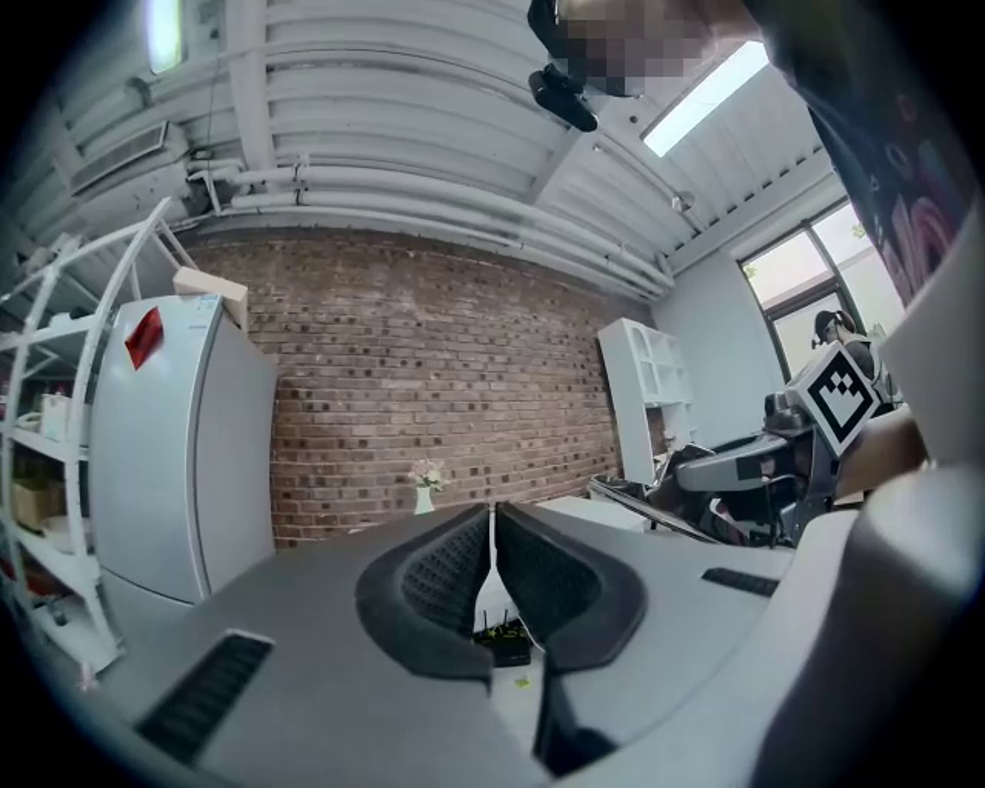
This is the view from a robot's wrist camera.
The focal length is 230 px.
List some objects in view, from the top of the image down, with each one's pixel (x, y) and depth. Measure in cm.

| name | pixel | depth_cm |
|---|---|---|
| white cabinet | [645, 368] | 166.4 |
| white flower vase | [424, 493] | 95.3 |

